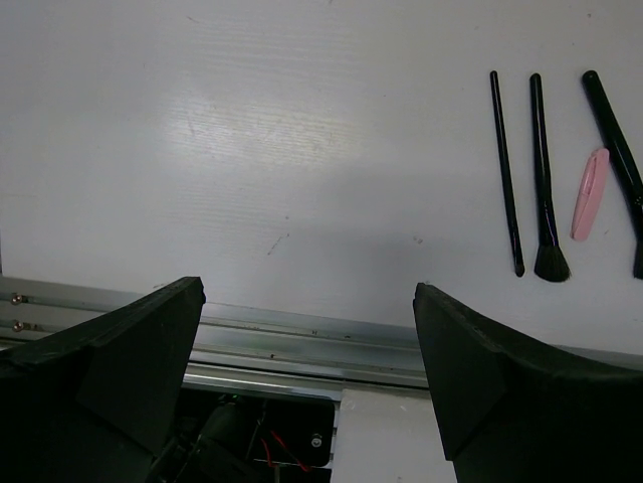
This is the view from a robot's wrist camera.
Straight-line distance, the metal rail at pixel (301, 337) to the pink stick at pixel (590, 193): 28.8 centimetres.
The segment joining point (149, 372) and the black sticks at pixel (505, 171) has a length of 32.0 centimetres.
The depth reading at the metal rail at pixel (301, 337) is 38.5 centimetres.
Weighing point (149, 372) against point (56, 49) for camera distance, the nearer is point (149, 372).
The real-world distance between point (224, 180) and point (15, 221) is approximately 20.5 centimetres.
